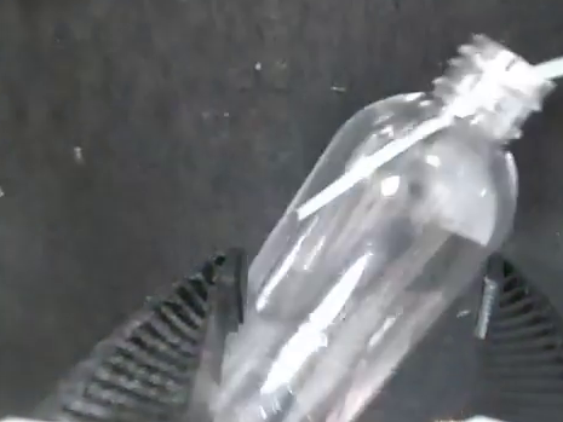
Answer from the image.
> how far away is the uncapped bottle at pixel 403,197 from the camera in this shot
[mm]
121mm
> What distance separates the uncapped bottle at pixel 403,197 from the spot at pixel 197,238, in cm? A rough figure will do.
6cm
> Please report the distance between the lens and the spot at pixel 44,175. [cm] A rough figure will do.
15cm
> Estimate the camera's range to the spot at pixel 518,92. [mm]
118mm
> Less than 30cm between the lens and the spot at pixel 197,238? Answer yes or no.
Yes
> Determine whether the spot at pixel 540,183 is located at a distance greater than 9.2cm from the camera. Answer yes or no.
Yes
